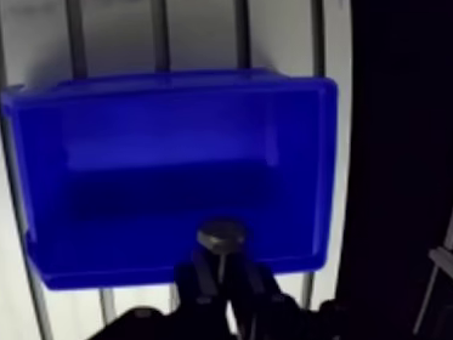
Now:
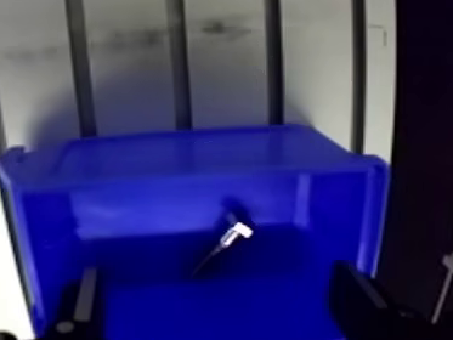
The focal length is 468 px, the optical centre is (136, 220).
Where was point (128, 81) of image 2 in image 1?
[115, 32]
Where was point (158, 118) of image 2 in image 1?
[140, 65]
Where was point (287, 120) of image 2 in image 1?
[254, 66]
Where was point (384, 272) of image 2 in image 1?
[370, 266]
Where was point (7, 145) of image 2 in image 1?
[9, 88]
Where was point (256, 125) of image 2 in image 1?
[227, 69]
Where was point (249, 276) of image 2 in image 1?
[225, 208]
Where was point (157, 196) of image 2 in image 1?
[140, 132]
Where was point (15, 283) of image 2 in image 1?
[10, 218]
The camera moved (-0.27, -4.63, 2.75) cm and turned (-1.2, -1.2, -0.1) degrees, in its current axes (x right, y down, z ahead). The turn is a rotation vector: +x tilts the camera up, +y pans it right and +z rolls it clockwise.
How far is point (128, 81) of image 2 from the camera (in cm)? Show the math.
Match in image 1: (115, 32)
Lens distortion: too large to triangulate
Depth ≈ 23.1 cm
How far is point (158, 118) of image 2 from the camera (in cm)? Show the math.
Match in image 1: (140, 65)
Lens distortion: too large to triangulate
Depth ≈ 23.9 cm
